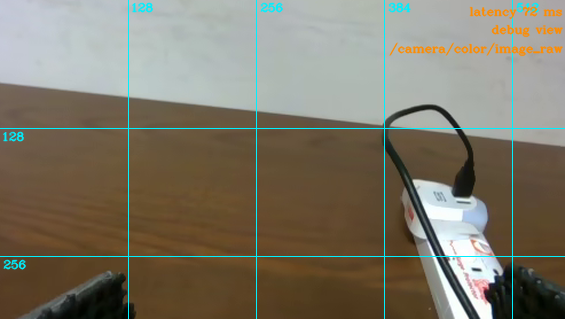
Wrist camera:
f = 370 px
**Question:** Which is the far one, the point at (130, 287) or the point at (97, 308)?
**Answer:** the point at (130, 287)

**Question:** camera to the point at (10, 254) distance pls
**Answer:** about 31.9 centimetres

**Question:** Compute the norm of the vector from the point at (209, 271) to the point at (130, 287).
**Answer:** about 6.2 centimetres

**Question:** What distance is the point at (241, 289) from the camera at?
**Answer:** about 30.2 centimetres

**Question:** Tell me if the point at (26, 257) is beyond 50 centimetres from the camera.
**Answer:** nope

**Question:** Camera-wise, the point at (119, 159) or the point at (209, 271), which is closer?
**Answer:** the point at (209, 271)

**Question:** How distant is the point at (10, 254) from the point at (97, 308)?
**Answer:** about 30.5 centimetres

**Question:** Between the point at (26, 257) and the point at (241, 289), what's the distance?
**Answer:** about 18.4 centimetres

